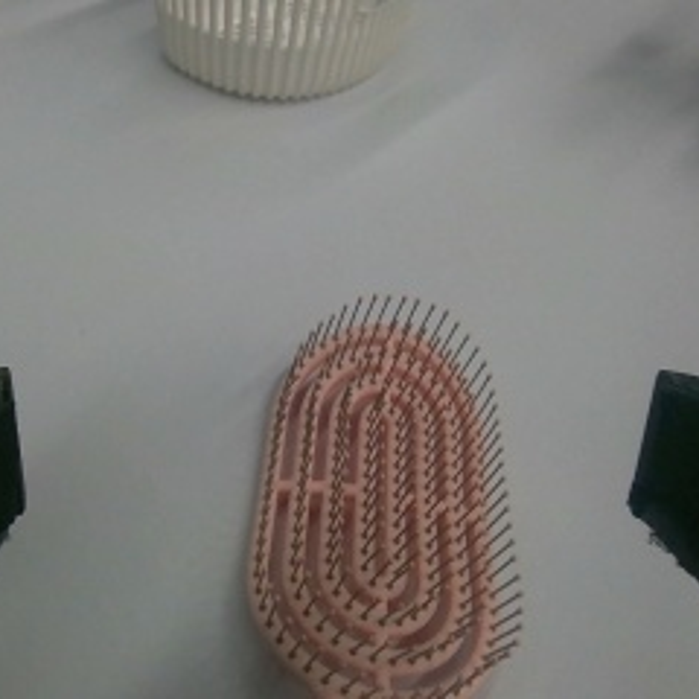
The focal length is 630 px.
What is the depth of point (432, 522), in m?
0.19
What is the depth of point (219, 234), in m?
0.27
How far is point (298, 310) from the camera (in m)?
0.25
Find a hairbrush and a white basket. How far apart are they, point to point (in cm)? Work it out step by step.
Hairbrush: pixel (385, 578), depth: about 18.0 cm
White basket: pixel (272, 50), depth: about 30.4 cm
Offset in the image plane: about 21.2 cm
Depth offset = 30.4 - 18.0 = 12.4 cm
Distance = sqrt(offset in the image plane^2 + depth offset^2) = sqrt(21.2^2 + 12.4^2) = 24.6 cm
